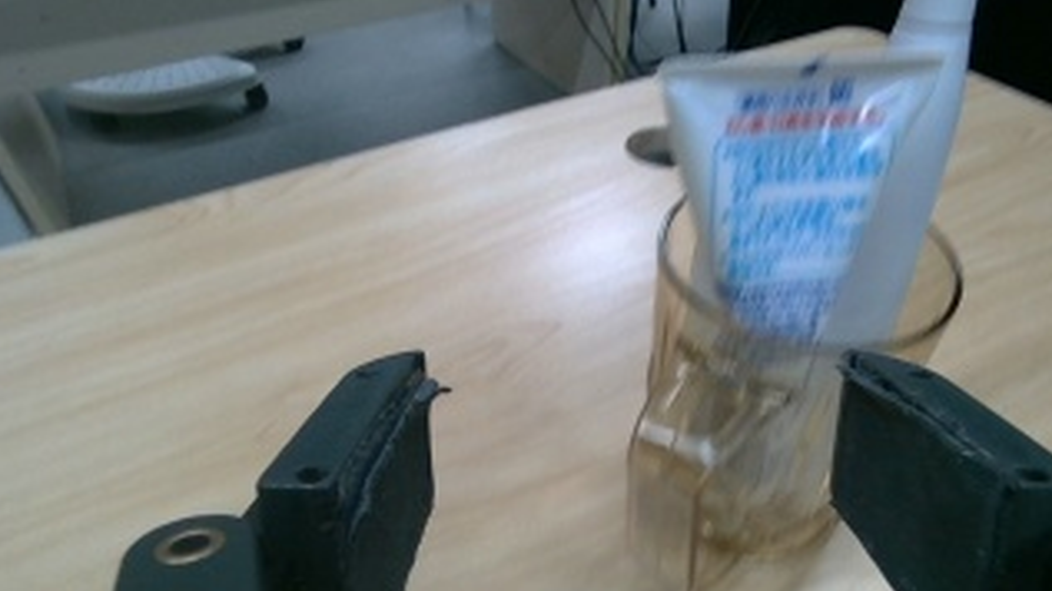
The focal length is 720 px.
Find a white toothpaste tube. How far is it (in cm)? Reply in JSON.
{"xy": [788, 127], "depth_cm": 15.1}
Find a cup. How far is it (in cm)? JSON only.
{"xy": [735, 426], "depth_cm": 17.9}
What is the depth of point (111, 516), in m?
0.249
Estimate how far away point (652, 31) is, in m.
1.749
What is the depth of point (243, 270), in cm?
34.5
